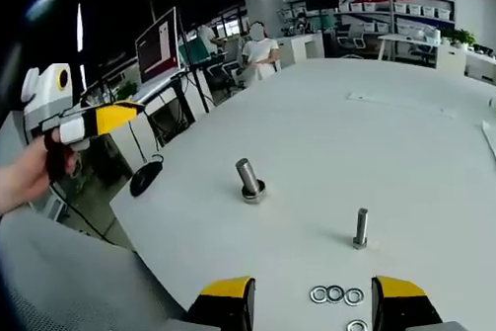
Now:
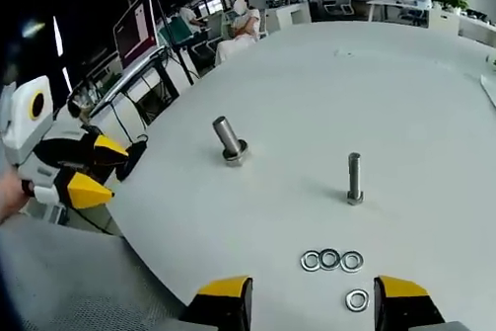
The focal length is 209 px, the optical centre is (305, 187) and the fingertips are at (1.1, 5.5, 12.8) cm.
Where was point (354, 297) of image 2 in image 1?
[354, 326]
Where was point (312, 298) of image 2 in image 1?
[318, 326]
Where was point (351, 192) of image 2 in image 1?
[357, 238]
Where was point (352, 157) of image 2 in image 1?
[361, 212]
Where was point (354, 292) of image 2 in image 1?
[354, 322]
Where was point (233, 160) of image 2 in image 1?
[251, 198]
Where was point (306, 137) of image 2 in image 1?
[318, 183]
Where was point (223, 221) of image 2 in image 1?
[239, 253]
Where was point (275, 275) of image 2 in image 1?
[286, 304]
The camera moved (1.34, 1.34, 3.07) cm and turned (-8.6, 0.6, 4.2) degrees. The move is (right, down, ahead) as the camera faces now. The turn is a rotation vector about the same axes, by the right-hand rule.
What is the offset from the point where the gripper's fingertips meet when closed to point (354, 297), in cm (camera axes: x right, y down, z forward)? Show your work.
Same point in image 1: (354, 326)
Lens distortion: too large to triangulate
Depth by eye ≈ 14.9 cm
Right of the camera ≈ 4.0 cm
Down from the camera ≈ 8.9 cm
Offset = (right, down, depth) - fingertips = (4.0, 8.9, 14.9) - (1.1, 5.5, 12.8) = (2.9, 3.4, 2.1) cm
Between the fingers? no
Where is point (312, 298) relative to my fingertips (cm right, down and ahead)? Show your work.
Same point in image 1: (318, 326)
Lens distortion: too large to triangulate
Depth by eye ≈ 15.6 cm
Right of the camera ≈ 0.6 cm
Down from the camera ≈ 9.2 cm
Offset = (right, down, depth) - fingertips = (0.6, 9.2, 15.6) - (1.1, 5.5, 12.8) = (-0.5, 3.7, 2.8) cm
Between the fingers? no
